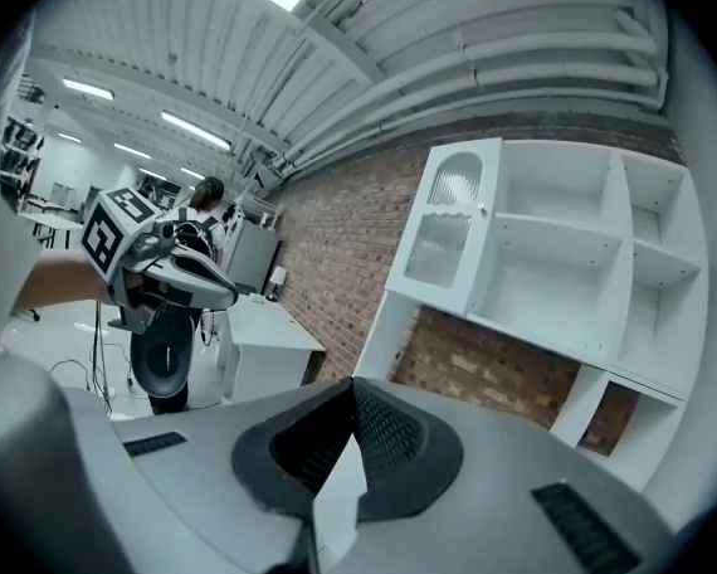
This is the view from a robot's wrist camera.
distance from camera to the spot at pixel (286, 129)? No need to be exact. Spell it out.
Two hundred seven centimetres.

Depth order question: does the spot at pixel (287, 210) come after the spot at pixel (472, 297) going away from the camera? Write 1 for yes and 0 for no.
1

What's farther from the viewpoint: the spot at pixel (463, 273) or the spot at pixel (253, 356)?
The spot at pixel (253, 356).

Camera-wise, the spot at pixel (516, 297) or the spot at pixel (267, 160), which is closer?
The spot at pixel (516, 297).

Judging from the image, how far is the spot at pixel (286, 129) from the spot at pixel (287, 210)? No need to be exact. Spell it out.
One hundred seventeen centimetres.

